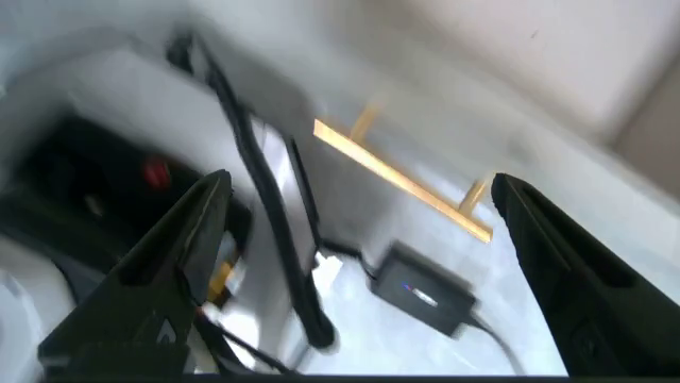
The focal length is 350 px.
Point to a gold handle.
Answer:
(404, 182)

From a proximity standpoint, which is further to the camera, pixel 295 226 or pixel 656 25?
pixel 295 226

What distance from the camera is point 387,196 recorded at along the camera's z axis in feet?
2.294

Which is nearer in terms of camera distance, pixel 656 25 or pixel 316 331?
pixel 656 25

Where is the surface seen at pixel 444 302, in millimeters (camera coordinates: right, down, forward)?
(225, 238, 728)

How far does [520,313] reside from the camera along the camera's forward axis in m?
0.742

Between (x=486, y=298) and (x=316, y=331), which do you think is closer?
(x=316, y=331)

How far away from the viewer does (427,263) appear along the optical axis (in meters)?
0.735

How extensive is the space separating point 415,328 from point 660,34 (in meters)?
0.647

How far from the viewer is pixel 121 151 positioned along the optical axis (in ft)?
1.462

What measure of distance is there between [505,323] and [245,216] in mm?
625

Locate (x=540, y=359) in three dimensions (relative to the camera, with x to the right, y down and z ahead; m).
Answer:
(0.455, 0.381, 0.772)

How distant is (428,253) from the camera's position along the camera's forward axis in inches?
28.63

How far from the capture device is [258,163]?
0.429 metres

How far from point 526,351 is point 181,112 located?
0.843m

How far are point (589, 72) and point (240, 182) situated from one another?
397 millimetres

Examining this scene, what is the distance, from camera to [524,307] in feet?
2.418

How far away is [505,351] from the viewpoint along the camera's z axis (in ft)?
2.533
